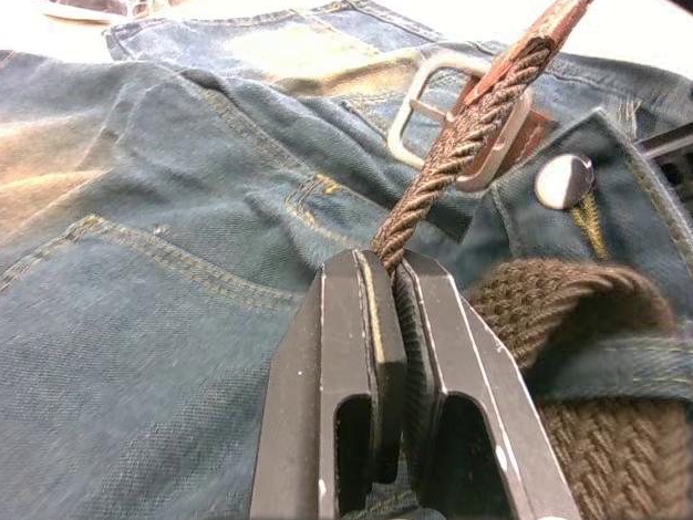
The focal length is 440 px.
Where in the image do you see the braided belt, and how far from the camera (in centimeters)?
(461, 152), 8.5 centimeters

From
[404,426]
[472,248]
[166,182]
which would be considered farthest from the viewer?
[166,182]

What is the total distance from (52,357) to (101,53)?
1.021 feet

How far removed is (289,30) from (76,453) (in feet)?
1.280

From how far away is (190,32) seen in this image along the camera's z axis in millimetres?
393

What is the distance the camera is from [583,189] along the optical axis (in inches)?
4.91

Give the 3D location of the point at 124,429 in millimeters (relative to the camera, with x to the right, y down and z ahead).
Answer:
(-68, 52, 133)

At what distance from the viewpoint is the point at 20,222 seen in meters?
0.196

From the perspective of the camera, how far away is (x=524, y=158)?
0.141 metres

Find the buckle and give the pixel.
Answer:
(450, 107)

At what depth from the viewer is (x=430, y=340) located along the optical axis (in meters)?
0.064

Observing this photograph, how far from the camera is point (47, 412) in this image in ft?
0.446

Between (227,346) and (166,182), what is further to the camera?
(166,182)

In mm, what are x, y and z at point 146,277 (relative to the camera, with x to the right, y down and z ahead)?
(-79, 7, 172)

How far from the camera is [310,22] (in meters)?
0.426

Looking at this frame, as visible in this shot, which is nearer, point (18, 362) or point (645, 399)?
point (645, 399)

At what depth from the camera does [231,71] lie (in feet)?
1.082

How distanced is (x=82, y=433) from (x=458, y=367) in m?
0.126

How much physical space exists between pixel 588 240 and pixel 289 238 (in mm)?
112
